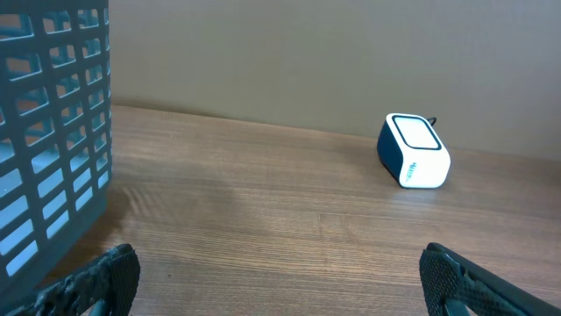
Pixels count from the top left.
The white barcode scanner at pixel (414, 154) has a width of 12cm.
